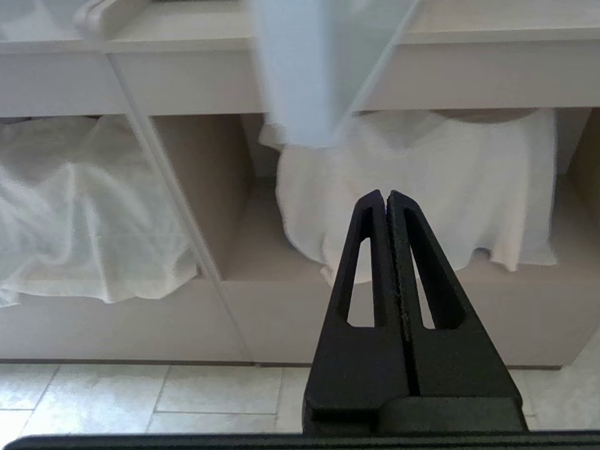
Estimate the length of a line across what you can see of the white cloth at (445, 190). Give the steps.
Real size ≈ 53.4 cm
Edge pixels: (279, 202), (554, 183)
Size in pixels = sqrt((554 - 279)^2 + (202 - 183)^2) = 276 px
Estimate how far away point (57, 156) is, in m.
0.809
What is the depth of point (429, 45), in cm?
48.1
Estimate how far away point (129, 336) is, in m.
1.034
